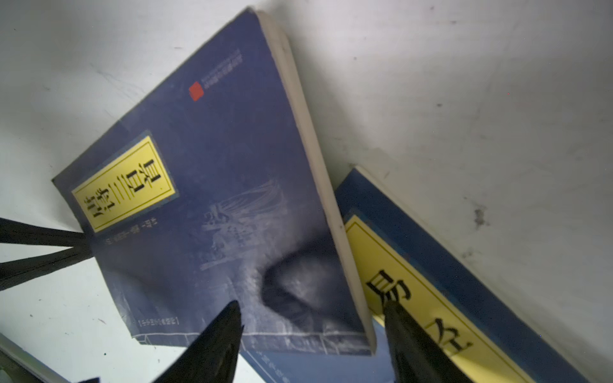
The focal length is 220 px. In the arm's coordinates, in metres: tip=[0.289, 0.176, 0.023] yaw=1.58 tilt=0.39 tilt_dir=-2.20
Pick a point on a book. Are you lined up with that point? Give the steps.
Book: at (199, 193)
Where the gripper would land: (310, 312)
Gap right in the image ≈ -0.057 m
Gap up in the image ≈ 0.046 m
Image right, in the arm's axes = (cos(yaw), sin(yaw)) = (cos(1.58), sin(1.58)) = (-0.009, 1.000)
Image up, in the arm's axes = (-sin(yaw), cos(yaw)) = (-1.000, -0.009)
Move = gap right × image right + gap up × image up = -0.057 × (-0.009, 1.000) + 0.046 × (-1.000, -0.009) = (-0.045, -0.057) m
Target = tip + move = (0.289, 0.176) + (-0.045, -0.057) = (0.244, 0.119) m
Length of the move = √((-0.045)² + (-0.057)²) = 0.073 m
Lined up (within 0.02 m)? 0.073 ≥ 0.02, so no
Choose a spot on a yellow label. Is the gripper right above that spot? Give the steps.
Yellow label: at (131, 184)
Where the gripper would land: (310, 312)
Gap right in the image ≈ -0.109 m
Gap up in the image ≈ 0.046 m
Image right, in the arm's axes = (cos(yaw), sin(yaw)) = (cos(1.58), sin(1.58)) = (-0.009, 1.000)
Image up, in the arm's axes = (-sin(yaw), cos(yaw)) = (-1.000, -0.009)
Move = gap right × image right + gap up × image up = -0.109 × (-0.009, 1.000) + 0.046 × (-1.000, -0.009) = (-0.045, -0.109) m
Target = tip + move = (0.289, 0.176) + (-0.045, -0.109) = (0.244, 0.067) m
Length of the move = √((-0.045)² + (-0.109)²) = 0.118 m
Lined up (within 0.02 m)? 0.118 ≥ 0.02, so no
